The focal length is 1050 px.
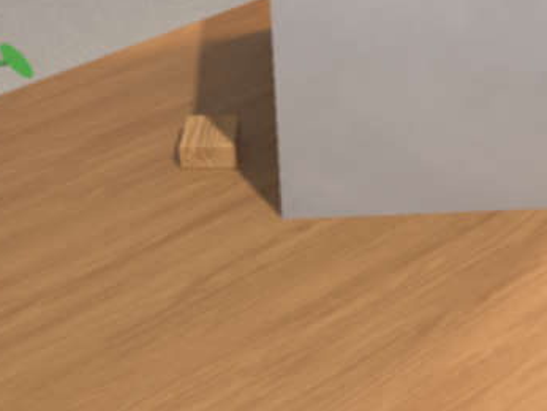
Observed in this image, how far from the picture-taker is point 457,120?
673 millimetres

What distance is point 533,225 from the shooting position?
2.291ft

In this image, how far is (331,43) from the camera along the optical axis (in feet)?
2.10

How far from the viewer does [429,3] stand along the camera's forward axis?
24.66 inches

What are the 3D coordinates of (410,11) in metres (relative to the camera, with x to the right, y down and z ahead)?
(0.081, -0.115, 0.629)

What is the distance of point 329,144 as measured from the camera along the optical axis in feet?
2.24

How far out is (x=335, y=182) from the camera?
699 mm

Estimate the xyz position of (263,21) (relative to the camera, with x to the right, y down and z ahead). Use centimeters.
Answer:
(-0.9, -17.1, 97.2)

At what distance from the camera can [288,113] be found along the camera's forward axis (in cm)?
66.8

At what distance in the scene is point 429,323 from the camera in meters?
0.62

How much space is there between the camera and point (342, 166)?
69.2 cm

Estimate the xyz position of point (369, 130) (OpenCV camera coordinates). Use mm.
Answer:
(61, -48, 676)
